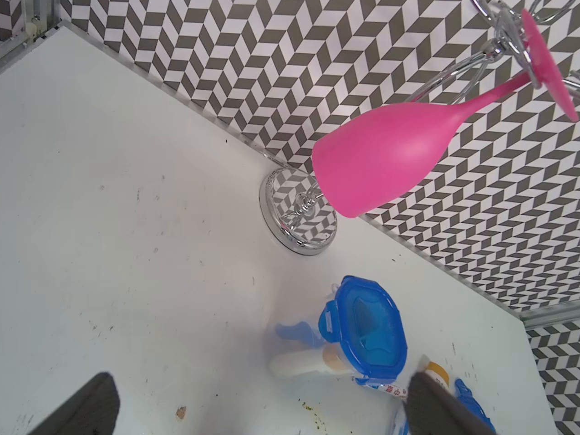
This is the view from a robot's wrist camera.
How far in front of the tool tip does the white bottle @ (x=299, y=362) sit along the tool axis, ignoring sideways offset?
15.4 centimetres
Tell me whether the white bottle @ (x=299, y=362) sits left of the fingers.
No
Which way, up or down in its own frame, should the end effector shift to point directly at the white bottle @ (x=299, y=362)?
Down
